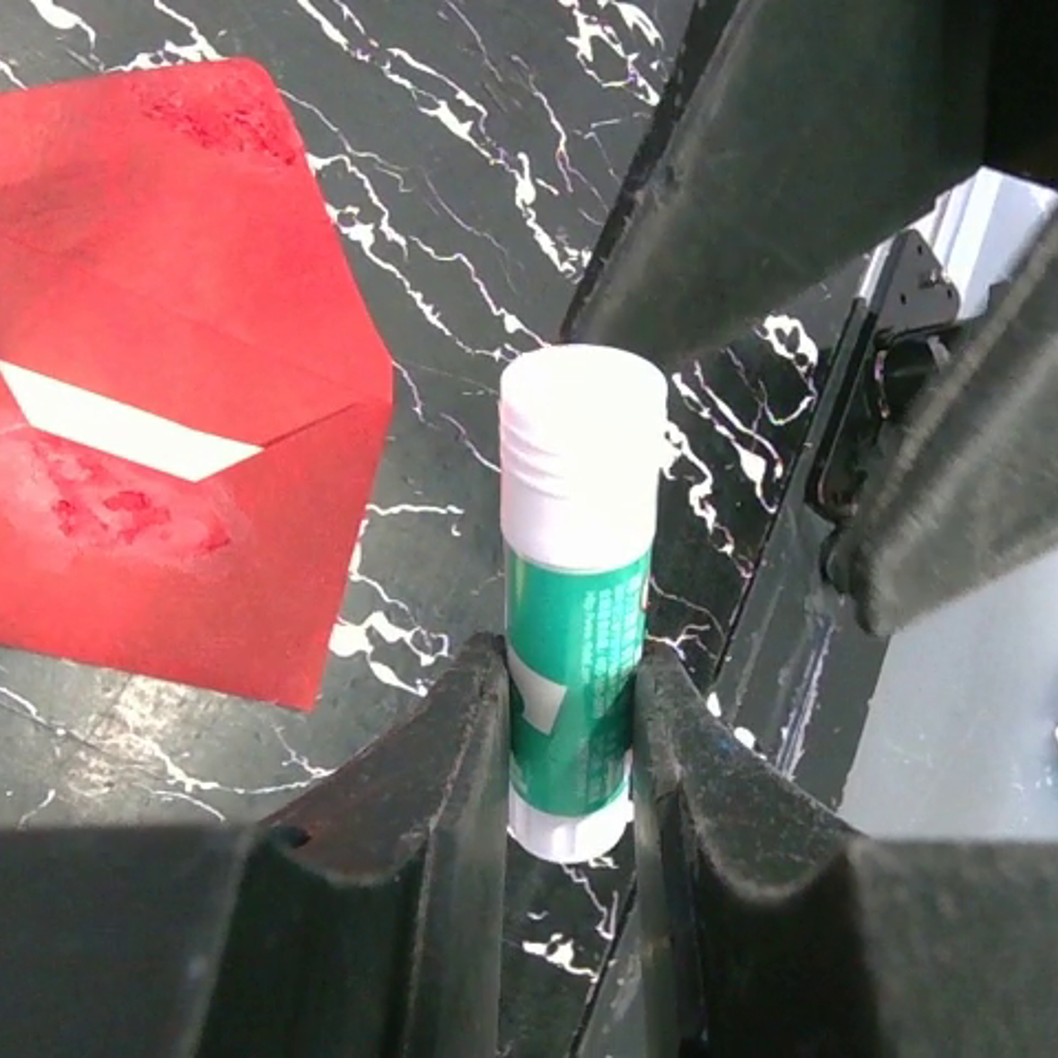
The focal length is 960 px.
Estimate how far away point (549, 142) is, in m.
0.399
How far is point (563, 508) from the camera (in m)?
0.110
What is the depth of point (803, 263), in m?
0.132
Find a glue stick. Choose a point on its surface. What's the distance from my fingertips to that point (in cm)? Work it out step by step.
Where the fingertips would meet: pixel (571, 652), depth: about 14.9 cm
Glue stick: pixel (580, 391), depth: about 10.9 cm
Ahead = object depth - fingertip depth = 10.9 - 14.9 = -4.0 cm
Right of the fingertips: about 0.2 cm
Down from the fingertips: about -3.4 cm
Total distance = sqrt(ahead^2 + right^2 + down^2) = sqrt((-4.0)^2 + 0.2^2 + (-3.4)^2) = 5.3 cm
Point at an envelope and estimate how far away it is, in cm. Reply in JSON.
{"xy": [56, 441], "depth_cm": 26.9}
